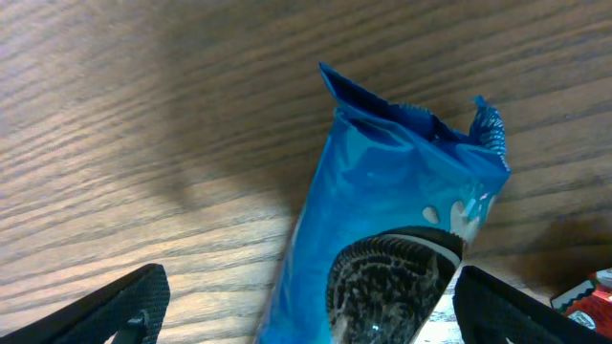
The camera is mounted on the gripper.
Query: Which way should I push the red packet at (585,304) to get it farther from the blue Oreo packet at (408,173): left or right, from the camera's view?
Result: right
Query: Interpolating halfway from the red packet at (585,304) toward the blue Oreo packet at (408,173), is the new point to the right or left of where you started?
Result: left
